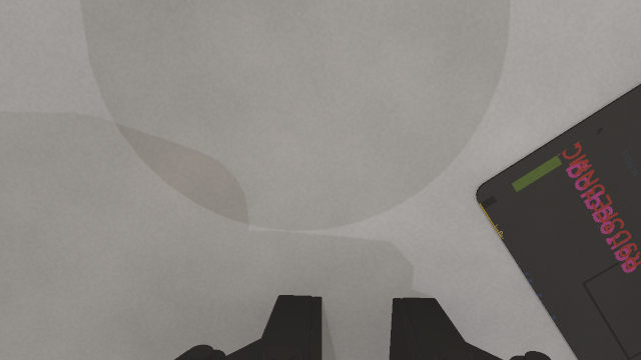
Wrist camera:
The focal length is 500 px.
<question>Looking at this photo, what's the depth of the spot at pixel (442,0)? Tell me briefly.</question>
<answer>10.3 centimetres.</answer>
<question>The spot at pixel (455,321) is less than 5 centimetres from camera, true?</question>
<answer>No</answer>
<question>I need to know which is nearer the camera, the spot at pixel (76,9) or the spot at pixel (86,333). Tell me briefly.</question>
<answer>The spot at pixel (76,9), it seems.</answer>
<question>what is distance between the spot at pixel (86,333) and the spot at pixel (550,336)
Answer in a sentence.</question>
<answer>I'd say 11.6 centimetres.</answer>
<question>i need the depth for the spot at pixel (19,223)
Answer in a sentence.</question>
<answer>Its depth is about 11.5 centimetres.</answer>
<question>Checking: how far is the spot at pixel (550,336) from my camera right now? Answer in a sentence.</question>
<answer>It's 12.5 centimetres away.</answer>
<question>Could you tell me how far apart the spot at pixel (455,321) and the spot at pixel (19,223) really are? Tell me briefly.</question>
<answer>roughly 10.6 centimetres</answer>
